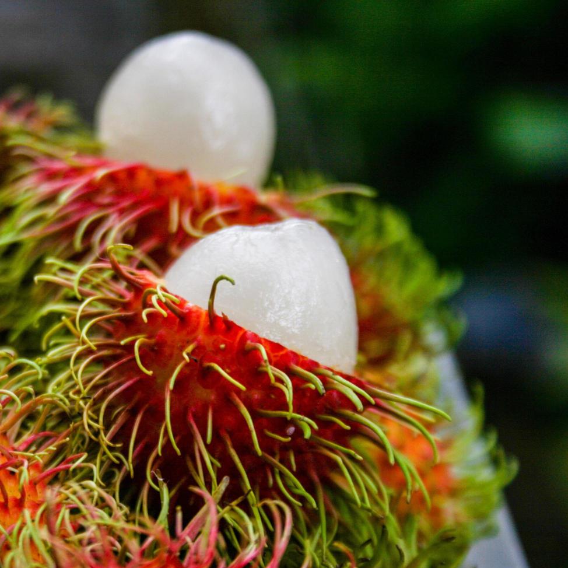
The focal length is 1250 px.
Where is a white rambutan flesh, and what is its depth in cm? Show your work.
Location: (276, 287)
Endpoints: (189, 248), (356, 321)
Size in pixels = √((356 - 189)² + (321 - 248)²) = 182 px
Physical size ≈ 3.0 cm
Depth = focal length × physical size / size in pixels = 1250 × 3.0 / 182 = 20.6 cm
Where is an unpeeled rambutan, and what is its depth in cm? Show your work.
Location: (218, 399)
Endpoints: (57, 327), (420, 485)
Size in pixels = √((420 - 57)² + (485 - 327)²) = 396 px
Physical size ≈ 6.3 cm
Depth = focal length × physical size / size in pixels = 1250 × 6.3 / 396 = 19.9 cm
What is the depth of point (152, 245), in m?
0.231
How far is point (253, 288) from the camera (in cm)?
20.2
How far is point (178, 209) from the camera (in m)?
0.234
